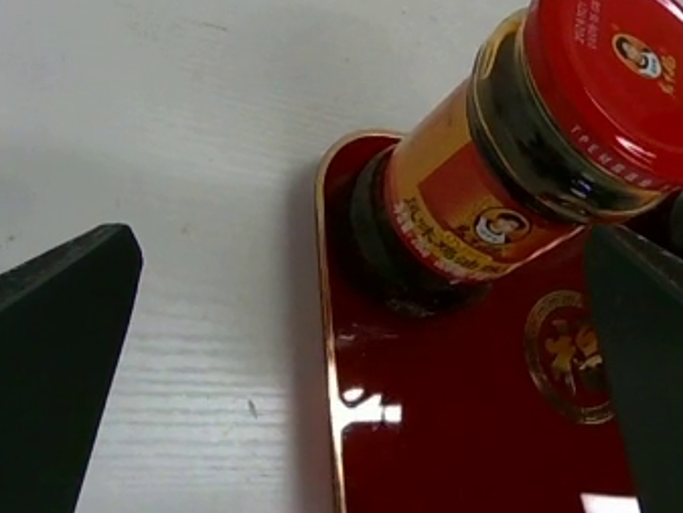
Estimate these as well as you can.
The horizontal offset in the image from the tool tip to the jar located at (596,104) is 5.5 centimetres to the right.
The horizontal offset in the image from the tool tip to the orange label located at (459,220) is 2.7 centimetres to the right.
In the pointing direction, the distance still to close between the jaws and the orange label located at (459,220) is 5.2 centimetres.
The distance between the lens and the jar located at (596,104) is 18.6 centimetres.
